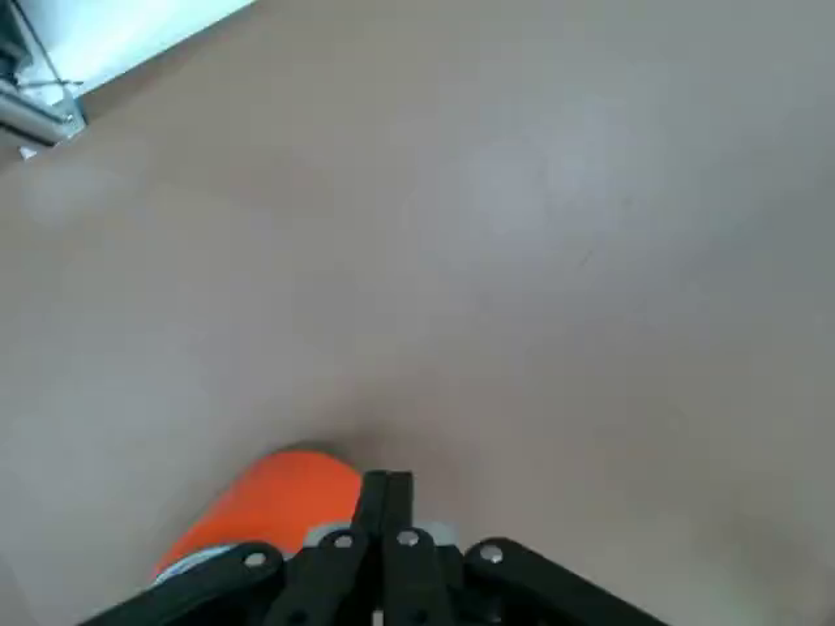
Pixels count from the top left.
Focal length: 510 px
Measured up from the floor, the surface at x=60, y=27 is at 0.043 metres.
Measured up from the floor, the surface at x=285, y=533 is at 0.176 metres.
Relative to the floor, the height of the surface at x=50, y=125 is 0.034 metres.
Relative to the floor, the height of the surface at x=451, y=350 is 0.000 metres.
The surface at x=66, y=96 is 0.017 metres above the floor.
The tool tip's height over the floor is 0.401 metres.
